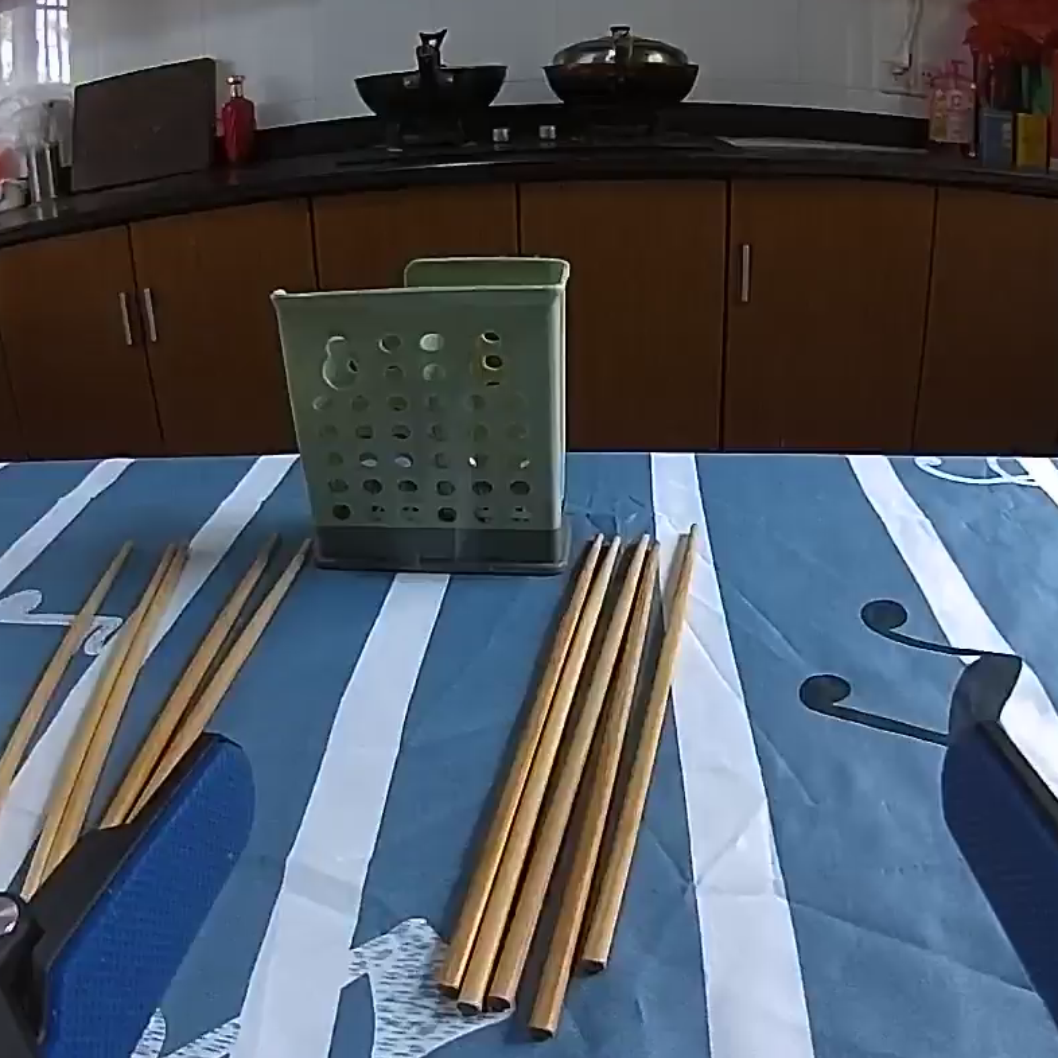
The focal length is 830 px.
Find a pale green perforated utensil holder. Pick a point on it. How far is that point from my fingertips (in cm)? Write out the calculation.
Where the fingertips would meet: pixel (609, 726), depth ~ 12.9 cm
Pale green perforated utensil holder: pixel (426, 397), depth ~ 36.6 cm
Forward = object depth - fingertip depth = 36.6 - 12.9 = 23.7 cm
Right of the fingertips ~ -8.0 cm
Down from the fingertips ~ -8.1 cm
Distance = sqrt(forward**2 + right**2 + down**2) = sqrt(23.7**2 + (-8.0)**2 + (-8.1)**2) = 26.3 cm
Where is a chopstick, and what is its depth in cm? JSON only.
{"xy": [568, 622], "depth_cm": 35.9}
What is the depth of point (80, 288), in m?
1.379
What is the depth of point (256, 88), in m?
1.745
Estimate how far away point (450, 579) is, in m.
0.402
